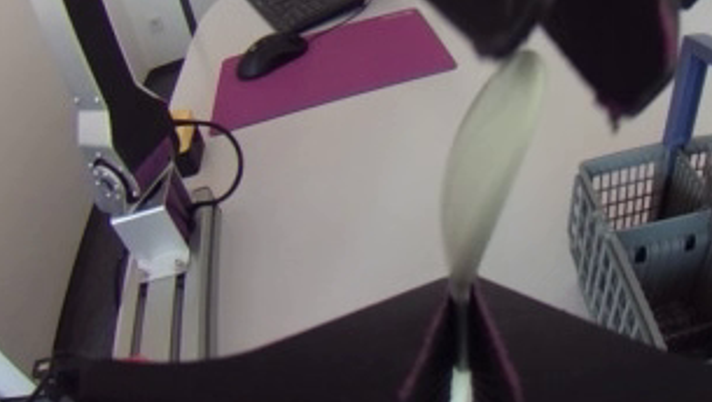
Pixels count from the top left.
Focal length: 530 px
depth of the spot at (304, 230)
(in centimeters) roughly 52.2 cm
In this picture, how far from the camera is the spot at (57, 384), in centimeters? roughly 35.5 cm
How far do you reckon the spot at (57, 384) is from the spot at (547, 248), in centimeters? roughly 42.2 cm
